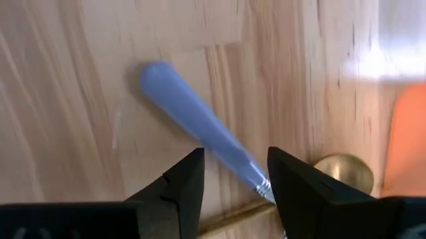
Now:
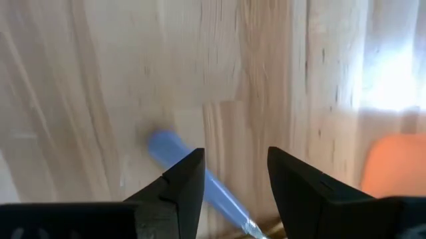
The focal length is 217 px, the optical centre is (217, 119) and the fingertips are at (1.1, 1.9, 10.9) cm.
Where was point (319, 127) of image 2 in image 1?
[338, 77]
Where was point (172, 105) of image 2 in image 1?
[169, 45]
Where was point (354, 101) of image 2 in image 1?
[373, 45]
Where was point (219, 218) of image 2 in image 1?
[231, 181]
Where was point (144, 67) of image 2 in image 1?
out of view
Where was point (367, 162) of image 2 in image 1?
[393, 119]
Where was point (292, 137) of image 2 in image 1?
[309, 89]
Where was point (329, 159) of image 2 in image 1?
[351, 116]
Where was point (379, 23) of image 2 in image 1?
out of view
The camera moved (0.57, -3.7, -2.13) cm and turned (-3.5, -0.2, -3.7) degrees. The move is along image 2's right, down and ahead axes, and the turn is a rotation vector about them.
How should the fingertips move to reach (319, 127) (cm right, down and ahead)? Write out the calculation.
In image 1: (338, 77)
Lens distortion: small
With the camera's turn undone = (338, 77) rotated by (3.5, 0.2, 3.7) degrees = (343, 71)
Disparity in y = 71 - 127 = -56 px
Pixels from centre = 71 - 119 = -48 px
Depth = (focal length * move down - pixels from centre * move ahead) / disparity = (217 * (-3.7) - (-48) * (-2.13)) / (-56) = (-802.9 - 102.24) / (-56) = -905.14 / (-56) = 16.2 cm
Right of the camera = (x - centre x) * depth / focal length = (319 - 217) * 16.2 / 217 = 7.6 cm
Down from the camera = (y - centre y) * depth / focal length = (127 - 119) * 16.2 / 217 = 0.6 cm
Offset = (right, down, depth) - fingertips = (7.6, 0.6, 16.2) - (1.1, 1.9, 10.9) = (6.5, -1.3, 5.3) cm
Would the fingertips close on that exact spot? no
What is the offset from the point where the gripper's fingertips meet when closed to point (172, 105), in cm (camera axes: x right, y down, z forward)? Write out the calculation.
In image 1: (169, 45)
Lens distortion: small
With the camera's turn undone = (169, 45) rotated by (3.5, 0.2, 3.7) degrees = (174, 27)
Disparity in y = 27 - 105 = -78 px
Pixels from centre = 27 - 119 = -92 px
Depth = (focal length * move down - pixels from centre * move ahead) / disparity = (217 * (-3.7) - (-92) * (-2.13)) / (-78) = (-802.9 - 195.96) / (-78) = -998.86 / (-78) = 12.8 cm
Right of the camera = (x - centre x) * depth / focal length = (172 - 217) * 12.8 / 217 = -2.7 cm
Down from the camera = (y - centre y) * depth / focal length = (105 - 119) * 12.8 / 217 = -0.8 cm
Offset = (right, down, depth) - fingertips = (-2.7, -0.8, 12.8) - (1.1, 1.9, 10.9) = (-3.8, -2.7, 1.9) cm
Would the fingertips close on that exact spot? no
